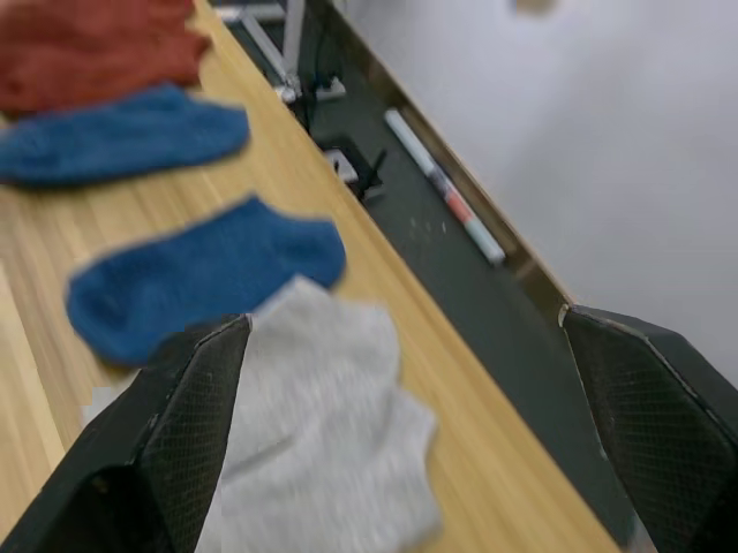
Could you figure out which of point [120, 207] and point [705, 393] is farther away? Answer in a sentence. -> Comparing point [120, 207] with point [705, 393], the object at greater depth is point [120, 207].
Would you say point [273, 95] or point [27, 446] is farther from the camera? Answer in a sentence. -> Of point [273, 95] and point [27, 446], the more distant from the viewpoint is point [273, 95].
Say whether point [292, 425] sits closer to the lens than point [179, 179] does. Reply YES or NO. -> YES
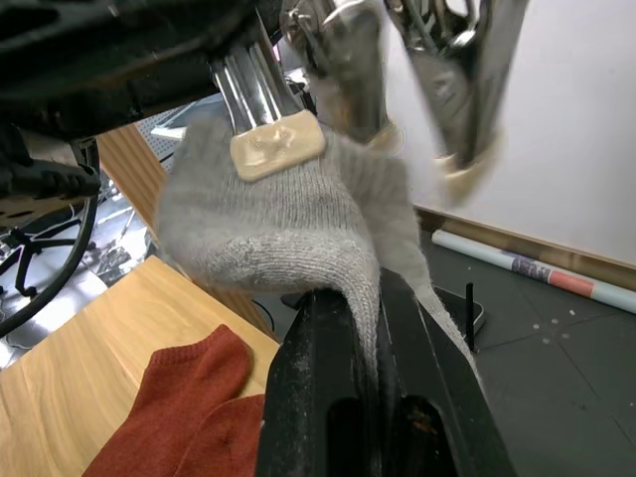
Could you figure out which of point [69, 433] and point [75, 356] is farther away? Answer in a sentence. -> Comparing point [69, 433] with point [75, 356], the object at greater depth is point [75, 356].
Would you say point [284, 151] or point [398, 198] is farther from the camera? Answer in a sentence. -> Of point [284, 151] and point [398, 198], the more distant from the viewpoint is point [398, 198].
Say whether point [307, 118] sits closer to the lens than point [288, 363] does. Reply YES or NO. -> NO
